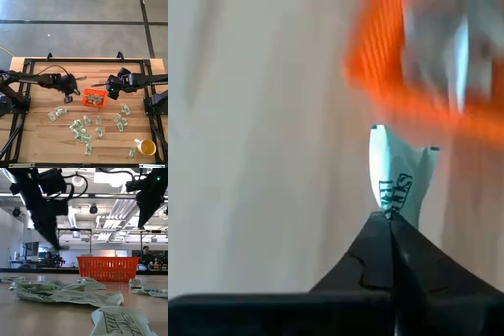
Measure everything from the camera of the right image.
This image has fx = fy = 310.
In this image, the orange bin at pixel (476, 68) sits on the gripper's right.
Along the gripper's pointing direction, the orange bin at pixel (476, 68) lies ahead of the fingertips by 0.113 m.
